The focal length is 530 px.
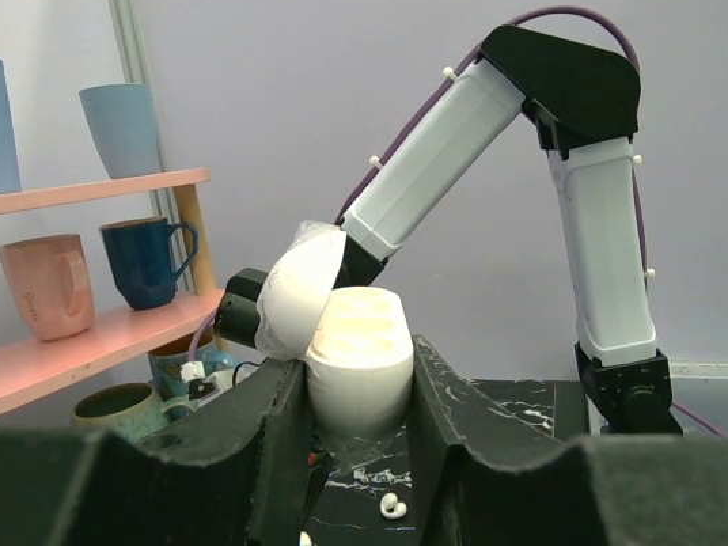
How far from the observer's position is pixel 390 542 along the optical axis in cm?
49.0

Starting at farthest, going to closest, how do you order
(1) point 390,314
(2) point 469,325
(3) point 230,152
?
(3) point 230,152 > (2) point 469,325 > (1) point 390,314

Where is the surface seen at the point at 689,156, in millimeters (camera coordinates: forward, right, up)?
(704, 436, 155)

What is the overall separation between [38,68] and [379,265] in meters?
0.66

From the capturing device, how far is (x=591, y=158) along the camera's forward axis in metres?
0.41

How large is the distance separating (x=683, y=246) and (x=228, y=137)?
0.73 metres

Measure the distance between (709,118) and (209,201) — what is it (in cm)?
78.0

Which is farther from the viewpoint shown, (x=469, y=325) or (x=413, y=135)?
(x=469, y=325)

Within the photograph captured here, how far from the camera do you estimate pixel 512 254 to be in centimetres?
80.7

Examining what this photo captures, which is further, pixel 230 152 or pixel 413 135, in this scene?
pixel 230 152

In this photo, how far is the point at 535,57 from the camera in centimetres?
38.6

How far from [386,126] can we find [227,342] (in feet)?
1.32

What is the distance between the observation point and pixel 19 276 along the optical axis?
561 mm

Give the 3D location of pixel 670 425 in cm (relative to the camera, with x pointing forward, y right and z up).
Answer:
(44.8, 26.3, -13.1)

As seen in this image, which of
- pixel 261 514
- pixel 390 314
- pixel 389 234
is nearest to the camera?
pixel 261 514

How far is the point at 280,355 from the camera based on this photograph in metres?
0.12

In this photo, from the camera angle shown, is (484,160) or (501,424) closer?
(501,424)

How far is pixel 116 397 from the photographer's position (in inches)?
25.15

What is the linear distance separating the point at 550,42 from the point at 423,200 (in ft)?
0.49

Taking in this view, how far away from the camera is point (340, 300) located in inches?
5.10

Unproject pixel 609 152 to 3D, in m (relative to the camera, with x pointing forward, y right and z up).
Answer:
(0.404, 0.188, 0.092)

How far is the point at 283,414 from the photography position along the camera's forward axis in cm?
8.6

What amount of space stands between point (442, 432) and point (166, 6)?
995 millimetres
